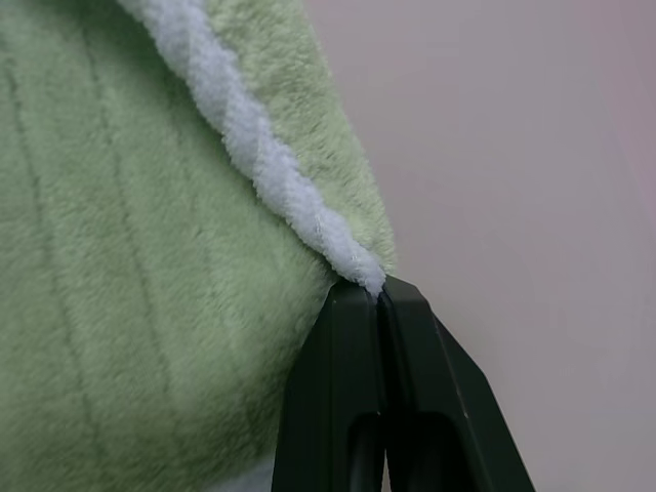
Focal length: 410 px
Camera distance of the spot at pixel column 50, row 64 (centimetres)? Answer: About 6.5 cm from the camera.
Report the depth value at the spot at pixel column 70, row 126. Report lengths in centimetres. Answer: It's roughly 6.7 cm from the lens.
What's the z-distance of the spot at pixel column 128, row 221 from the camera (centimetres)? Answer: Looks like 7.1 cm.
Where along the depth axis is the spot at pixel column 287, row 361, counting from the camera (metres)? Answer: Roughly 0.078 m.
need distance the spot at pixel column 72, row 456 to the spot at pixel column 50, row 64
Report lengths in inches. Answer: Around 2.5 in.
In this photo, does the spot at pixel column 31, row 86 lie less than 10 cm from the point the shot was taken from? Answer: Yes
